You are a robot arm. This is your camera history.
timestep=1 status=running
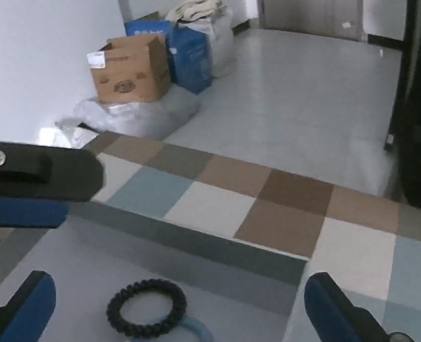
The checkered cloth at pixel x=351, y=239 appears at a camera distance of 0.226 meters.
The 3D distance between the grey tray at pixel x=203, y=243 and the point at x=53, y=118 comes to 1.101 meters.
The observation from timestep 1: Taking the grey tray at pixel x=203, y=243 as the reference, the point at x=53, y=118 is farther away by 0.897 meters.
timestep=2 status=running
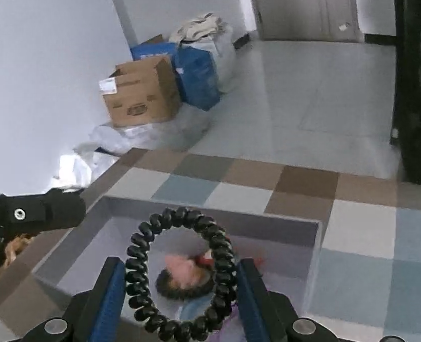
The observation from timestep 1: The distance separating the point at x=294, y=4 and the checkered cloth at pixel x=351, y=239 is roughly 2.389 meters.
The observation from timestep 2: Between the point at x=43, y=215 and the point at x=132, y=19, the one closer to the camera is the point at x=43, y=215.
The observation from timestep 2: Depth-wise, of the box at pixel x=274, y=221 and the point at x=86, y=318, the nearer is the point at x=86, y=318.
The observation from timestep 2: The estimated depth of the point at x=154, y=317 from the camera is 0.111 meters.
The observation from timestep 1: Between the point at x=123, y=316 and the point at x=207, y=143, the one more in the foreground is the point at x=123, y=316.
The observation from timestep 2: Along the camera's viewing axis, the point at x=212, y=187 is 0.343 meters out.
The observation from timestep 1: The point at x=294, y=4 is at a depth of 2.125 meters.
